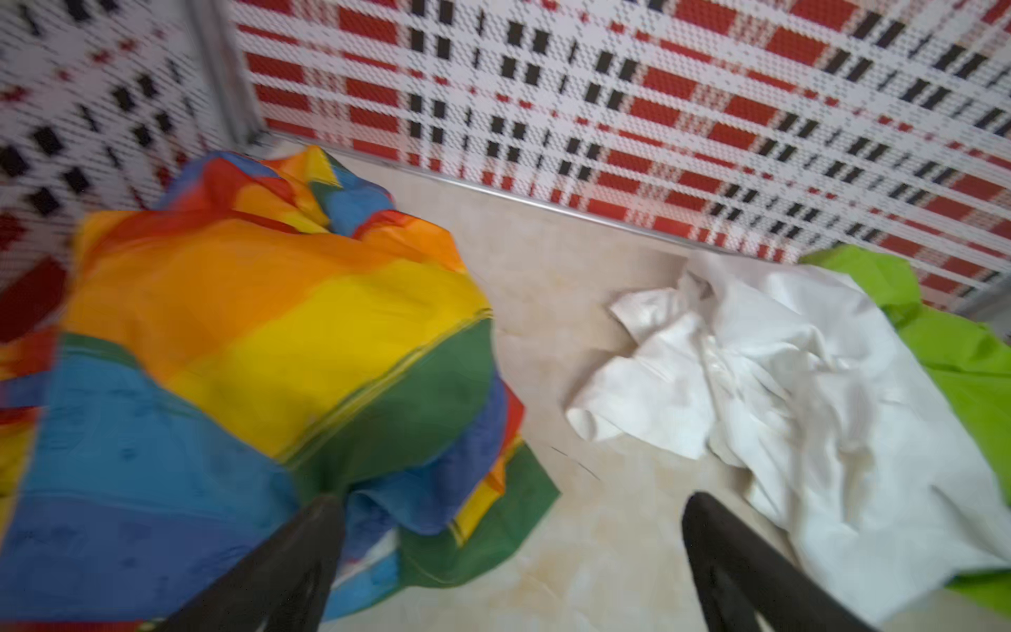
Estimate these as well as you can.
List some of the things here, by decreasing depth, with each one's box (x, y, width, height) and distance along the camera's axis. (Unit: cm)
white cloth: [566, 252, 445, 371]; 30.9 cm
rainbow striped cloth: [0, 147, 558, 475]; 16.4 cm

